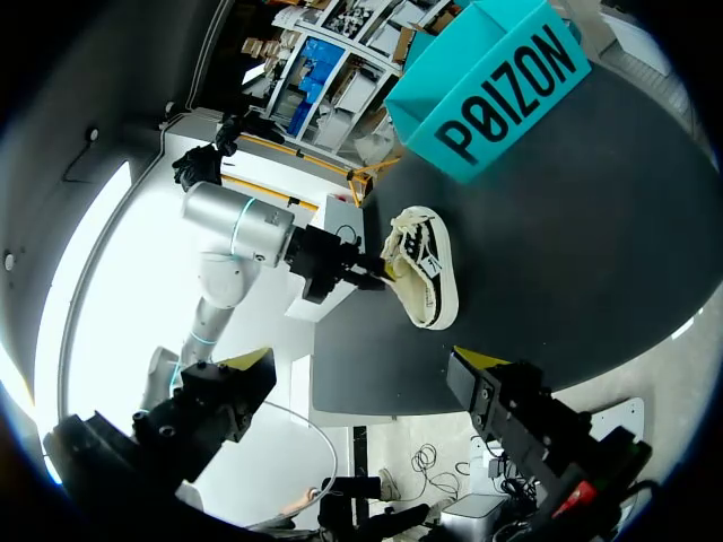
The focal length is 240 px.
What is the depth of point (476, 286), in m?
0.344
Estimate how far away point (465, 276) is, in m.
0.368
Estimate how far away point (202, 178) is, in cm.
125.4
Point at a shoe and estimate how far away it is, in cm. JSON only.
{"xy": [420, 271], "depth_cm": 35.9}
